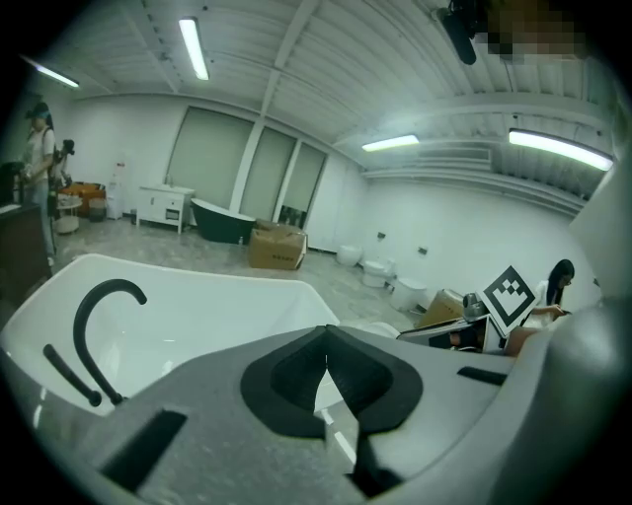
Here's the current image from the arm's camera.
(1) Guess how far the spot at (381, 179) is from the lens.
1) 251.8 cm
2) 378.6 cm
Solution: 2) 378.6 cm
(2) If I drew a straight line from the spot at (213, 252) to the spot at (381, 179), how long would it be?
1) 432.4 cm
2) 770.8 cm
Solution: 1) 432.4 cm
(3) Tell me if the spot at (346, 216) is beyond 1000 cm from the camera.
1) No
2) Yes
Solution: 1) No
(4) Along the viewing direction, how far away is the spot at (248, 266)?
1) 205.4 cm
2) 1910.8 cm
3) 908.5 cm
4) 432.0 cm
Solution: 1) 205.4 cm
